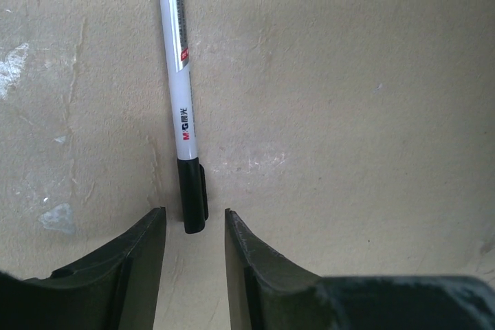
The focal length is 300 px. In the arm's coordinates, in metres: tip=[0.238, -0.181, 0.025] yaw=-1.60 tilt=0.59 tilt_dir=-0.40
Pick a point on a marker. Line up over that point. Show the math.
Marker: pixel (191, 172)
Going straight down, the gripper lands at: (189, 208)
Error right in the picture ≈ 0.000 m
Error up in the picture ≈ 0.021 m
Picture right, in the arm's axes = (cos(yaw), sin(yaw)) = (cos(-1.60), sin(-1.60)) = (-0.029, -1.000)
Picture up, in the arm's axes = (-sin(yaw), cos(yaw)) = (1.000, -0.029)
Move = error right · picture right + error up · picture up = 0.000 · (-0.029, -1.000) + 0.021 · (1.000, -0.029) = (0.021, -0.001) m
Target = tip + move = (0.238, -0.181) + (0.021, -0.001) = (0.259, -0.182) m
Length of the move = √(0.021² + (-0.001)²) = 0.021 m
Lined up before the move (within 0.02 m)? 0.021 ≥ 0.02, so no
